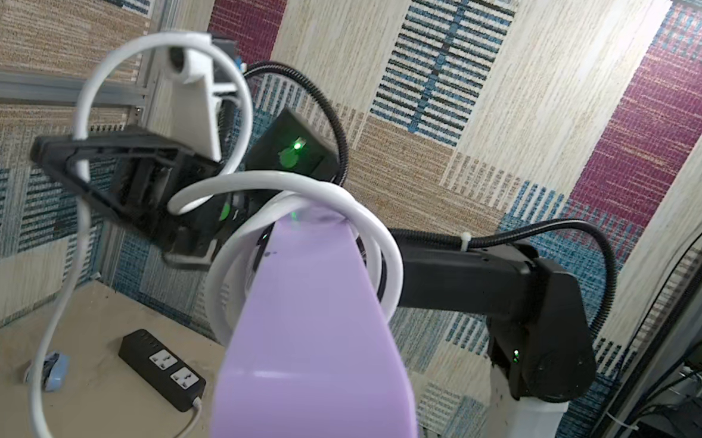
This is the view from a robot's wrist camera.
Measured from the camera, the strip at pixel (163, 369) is 61.2cm away.
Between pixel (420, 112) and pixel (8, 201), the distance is 65.2cm.
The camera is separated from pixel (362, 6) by 66.6cm.
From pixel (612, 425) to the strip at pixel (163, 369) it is 80.3cm.
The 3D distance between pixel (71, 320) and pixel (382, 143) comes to 61.6cm.
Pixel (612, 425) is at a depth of 79.6cm.
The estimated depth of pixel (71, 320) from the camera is 65.6cm.
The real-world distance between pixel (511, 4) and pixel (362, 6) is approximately 23.5cm.
